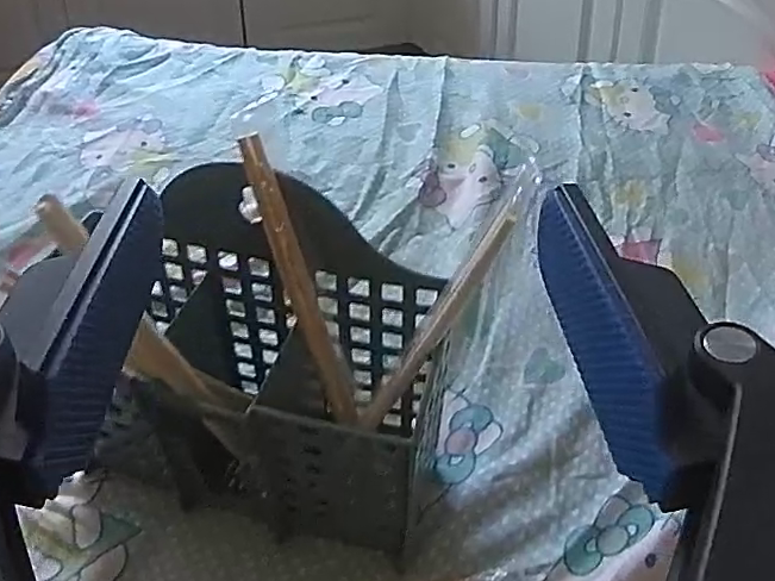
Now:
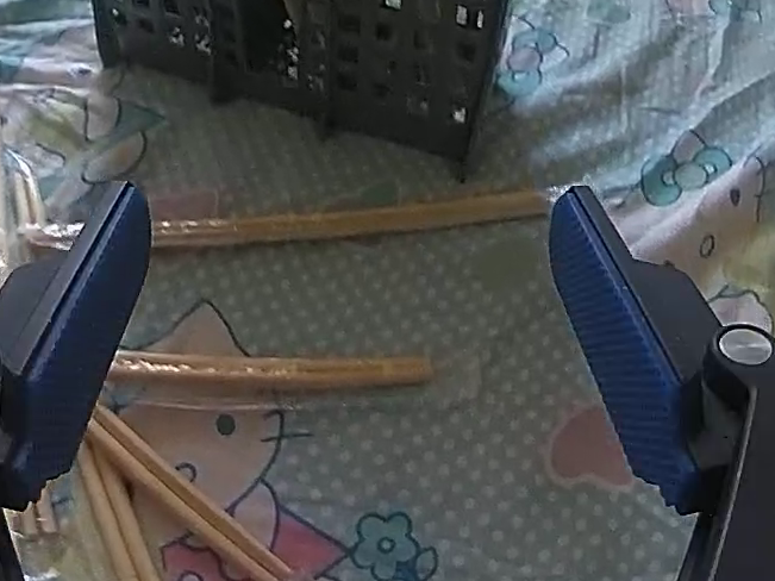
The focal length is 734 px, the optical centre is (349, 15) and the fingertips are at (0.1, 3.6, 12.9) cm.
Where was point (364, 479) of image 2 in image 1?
out of view
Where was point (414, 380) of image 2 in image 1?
out of view
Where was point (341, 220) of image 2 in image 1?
out of view
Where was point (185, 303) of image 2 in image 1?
out of view
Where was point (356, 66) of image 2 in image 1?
[297, 499]
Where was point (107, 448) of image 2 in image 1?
out of view
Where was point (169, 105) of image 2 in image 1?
[144, 515]
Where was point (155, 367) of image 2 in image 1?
out of view
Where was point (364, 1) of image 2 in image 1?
[295, 460]
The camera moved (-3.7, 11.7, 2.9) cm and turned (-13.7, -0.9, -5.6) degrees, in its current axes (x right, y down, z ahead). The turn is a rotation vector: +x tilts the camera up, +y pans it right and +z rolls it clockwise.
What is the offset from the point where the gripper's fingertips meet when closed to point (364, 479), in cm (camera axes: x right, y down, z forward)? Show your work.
In image 1: out of view, so can't triangulate
Estimated depth ≈ 17.9 cm
Right of the camera ≈ 0.4 cm
Down from the camera ≈ 13.2 cm
Offset = (right, down, depth) − fingertips = (0.4, 13.2, 17.9) − (0.1, 3.6, 12.9) = (0.3, 9.6, 5.0) cm
Between the fingers? no
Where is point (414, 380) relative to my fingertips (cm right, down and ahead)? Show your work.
In image 1: out of view, so can't triangulate
Estimated depth ≈ 20.3 cm
Right of the camera ≈ 2.0 cm
Down from the camera ≈ 11.1 cm
Offset = (right, down, depth) − fingertips = (2.0, 11.1, 20.3) − (0.1, 3.6, 12.9) = (1.9, 7.5, 7.4) cm
Between the fingers? no
